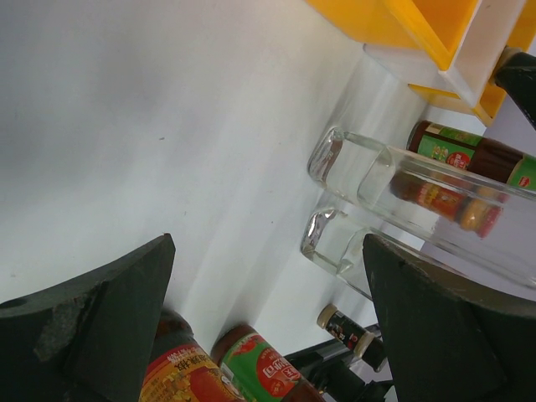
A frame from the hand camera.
The sauce bottle at pixel x=260, y=372 lies roughly 19 cm from the fingertips.
